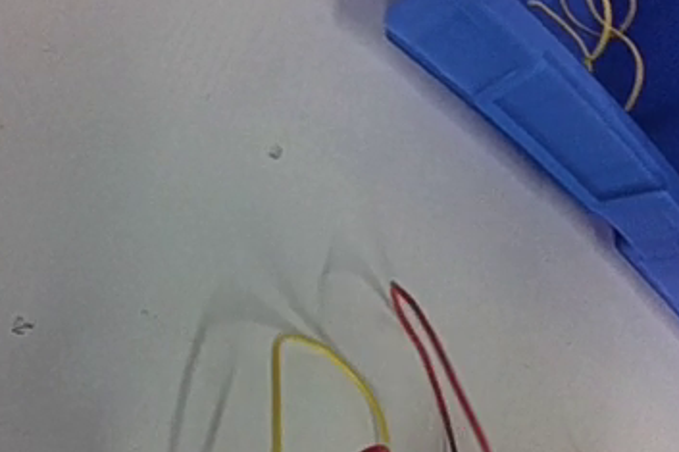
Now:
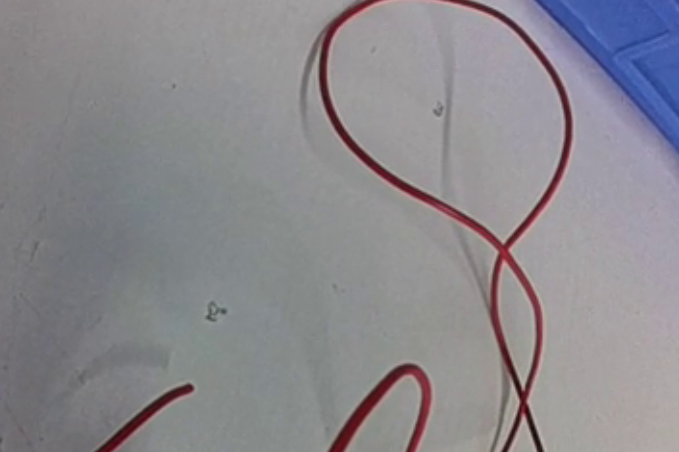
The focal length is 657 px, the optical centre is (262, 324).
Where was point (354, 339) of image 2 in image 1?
[170, 361]
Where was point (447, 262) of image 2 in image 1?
[280, 296]
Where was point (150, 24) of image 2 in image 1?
out of view
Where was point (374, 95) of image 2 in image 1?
[206, 137]
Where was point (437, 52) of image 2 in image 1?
[282, 100]
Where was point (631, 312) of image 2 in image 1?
[520, 364]
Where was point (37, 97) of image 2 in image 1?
out of view
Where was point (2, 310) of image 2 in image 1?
out of view
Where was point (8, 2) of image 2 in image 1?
out of view
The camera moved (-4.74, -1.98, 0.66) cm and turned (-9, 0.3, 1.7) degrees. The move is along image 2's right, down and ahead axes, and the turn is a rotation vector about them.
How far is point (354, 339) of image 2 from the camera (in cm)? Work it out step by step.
Match in image 1: (170, 361)
Lens distortion: small
Without the rotation = (170, 361) rotated by (9, -0.3, -1.7) degrees = (166, 260)
Shift in x = 166 - 354 = -188 px
Pixels from centre = 166 - 262 = -96 px
Depth = (focal length * move right - pixels from centre * move ahead) / shift = (657 * (-4.74) - (-96) * 0.66) / (-188) = (-3114.18 - (-63.36)) / (-188) = -3050.82 / (-188) = 16.2 cm
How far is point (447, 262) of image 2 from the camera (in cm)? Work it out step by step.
Match in image 1: (280, 296)
Lens distortion: small
Without the rotation = (280, 296) rotated by (9, -0.3, -1.7) degrees = (274, 191)
Shift in x = 274 - 447 = -173 px
Pixels from centre = 274 - 262 = 12 px
Depth = (focal length * move right - pixels from centre * move ahead) / shift = (657 * (-4.74) - 12 * 0.66) / (-173) = (-3114.18 - 7.92) / (-173) = -3122.1 / (-173) = 18.0 cm
